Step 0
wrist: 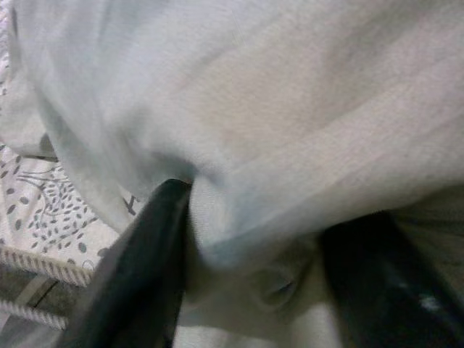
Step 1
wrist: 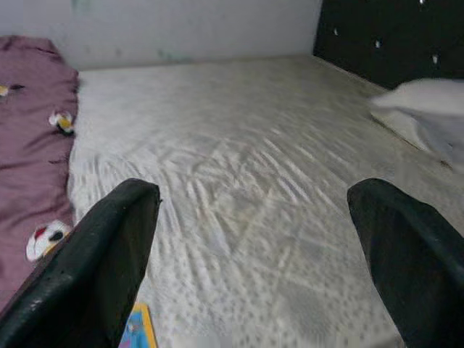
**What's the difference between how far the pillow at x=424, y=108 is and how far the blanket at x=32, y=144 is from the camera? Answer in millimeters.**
118 millimetres

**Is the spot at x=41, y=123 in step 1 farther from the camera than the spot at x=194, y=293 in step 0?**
yes

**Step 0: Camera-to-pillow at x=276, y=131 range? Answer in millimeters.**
58 millimetres

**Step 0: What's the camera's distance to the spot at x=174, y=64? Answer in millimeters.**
71 millimetres

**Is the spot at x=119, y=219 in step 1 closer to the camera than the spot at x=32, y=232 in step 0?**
yes

